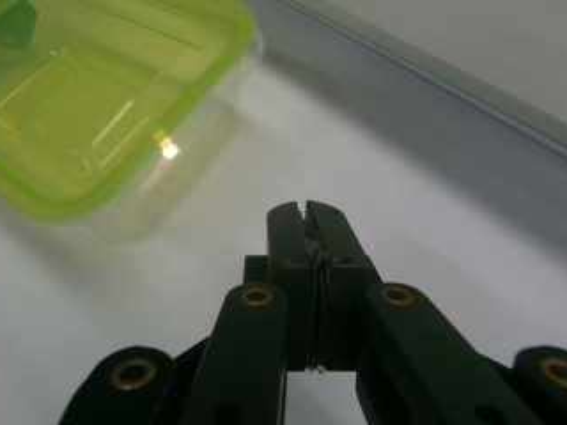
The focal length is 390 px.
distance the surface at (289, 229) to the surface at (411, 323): 39 mm
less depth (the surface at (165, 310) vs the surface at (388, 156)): the surface at (165, 310)
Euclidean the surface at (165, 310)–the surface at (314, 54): 146 mm
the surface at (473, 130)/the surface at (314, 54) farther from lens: the surface at (314, 54)
